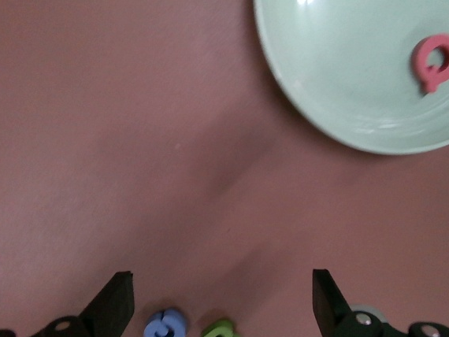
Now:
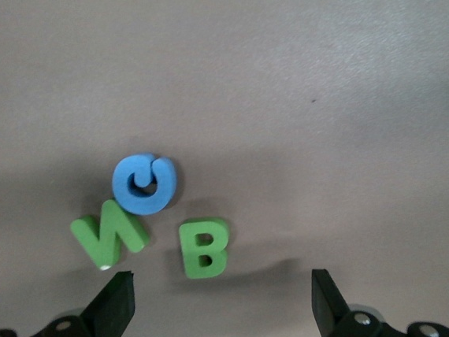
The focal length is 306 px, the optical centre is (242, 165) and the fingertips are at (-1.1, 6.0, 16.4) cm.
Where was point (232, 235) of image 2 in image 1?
[233, 324]
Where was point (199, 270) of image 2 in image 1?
out of view
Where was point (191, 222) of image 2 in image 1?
[205, 334]
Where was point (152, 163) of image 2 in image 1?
[162, 319]
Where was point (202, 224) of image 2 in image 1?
[212, 332]
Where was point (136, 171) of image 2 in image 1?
[156, 329]
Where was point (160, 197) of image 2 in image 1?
[179, 334]
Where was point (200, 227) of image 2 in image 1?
[212, 334]
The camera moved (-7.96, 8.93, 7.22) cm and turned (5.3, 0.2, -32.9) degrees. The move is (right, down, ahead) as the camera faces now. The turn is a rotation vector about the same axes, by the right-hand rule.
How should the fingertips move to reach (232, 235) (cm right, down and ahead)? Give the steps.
Match in image 1: (233, 324)
Lens distortion: small
With the camera's turn undone = (233, 324) rotated by (-5.3, -0.2, 32.9) degrees = (134, 327)
Parallax in x = 134 - 232 = -98 px
Pixels from centre = 134 - 242 = -108 px
Depth = (focal length · move right - pixels from centre · move ahead) / parallax = (306 · (-7.96) - (-108) · 7.22) / (-98) = (-2435.76 - (-779.76)) / (-98) = -1656 / (-98) = 16.9 cm
Right of the camera = (x - centre x) · depth / focal length = (232 - 242) · 16.9 / 306 = -0.6 cm
Down from the camera = (y - centre y) · depth / focal length = (235 - 165) · 16.9 / 306 = 3.9 cm
From the fingertips = (right, down, depth) - fingertips = (-0.6, 3.9, 16.9) - (-1.1, 6.0, 16.4) = (0.5, -2.1, 0.5) cm
Between the fingers? no
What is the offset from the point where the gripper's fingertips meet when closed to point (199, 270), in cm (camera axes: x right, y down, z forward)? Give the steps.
Match in image 1: out of view, so can't triangulate
Depth ≈ 16.2 cm
Right of the camera = (x - centre x) · depth / focal length = (199 - 242) · 16.2 / 306 = -2.3 cm
Down from the camera = (y - centre y) · depth / focal length = (270 - 165) · 16.2 / 306 = 5.6 cm
From the fingertips = (right, down, depth) - fingertips = (-2.3, 5.6, 16.2) - (-1.1, 6.0, 16.4) = (-1.2, -0.4, -0.2) cm
Between the fingers? yes
